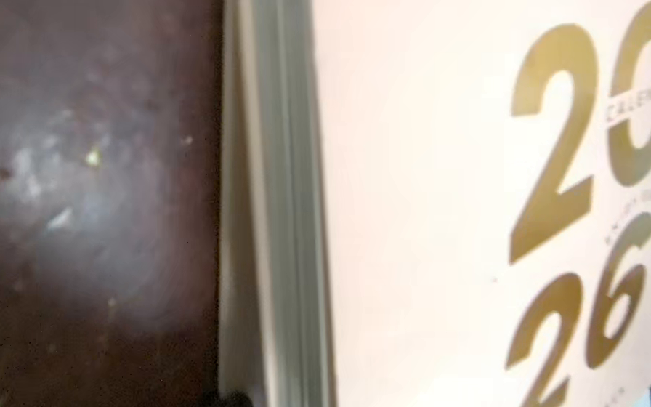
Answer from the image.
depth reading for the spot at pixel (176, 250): 2.9 inches
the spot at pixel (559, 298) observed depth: 4.6 inches
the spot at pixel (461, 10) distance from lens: 2.8 inches
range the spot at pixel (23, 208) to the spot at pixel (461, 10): 2.4 inches
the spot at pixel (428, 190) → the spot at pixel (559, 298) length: 2.2 inches
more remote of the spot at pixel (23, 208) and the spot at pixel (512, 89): the spot at pixel (512, 89)
